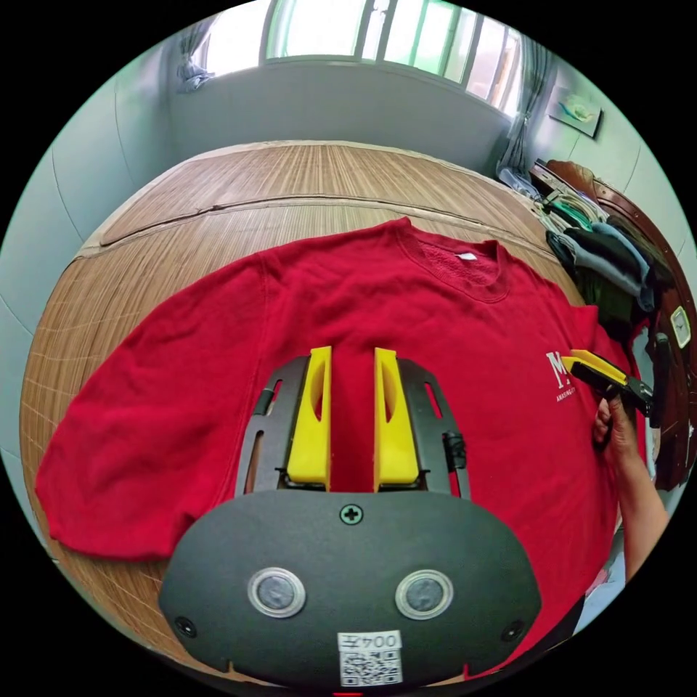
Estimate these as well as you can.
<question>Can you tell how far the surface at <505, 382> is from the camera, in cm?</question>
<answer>The surface at <505, 382> sits about 18.7 centimeters away.</answer>
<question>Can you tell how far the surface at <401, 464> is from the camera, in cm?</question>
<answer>The surface at <401, 464> sits about 6.4 centimeters away.</answer>
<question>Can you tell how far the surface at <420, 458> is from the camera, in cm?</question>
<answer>The surface at <420, 458> sits about 6.6 centimeters away.</answer>
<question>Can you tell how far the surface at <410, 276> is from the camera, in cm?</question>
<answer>The surface at <410, 276> sits about 21.9 centimeters away.</answer>
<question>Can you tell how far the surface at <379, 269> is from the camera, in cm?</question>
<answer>The surface at <379, 269> sits about 23.0 centimeters away.</answer>
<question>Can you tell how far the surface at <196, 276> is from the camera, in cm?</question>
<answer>The surface at <196, 276> sits about 20.6 centimeters away.</answer>
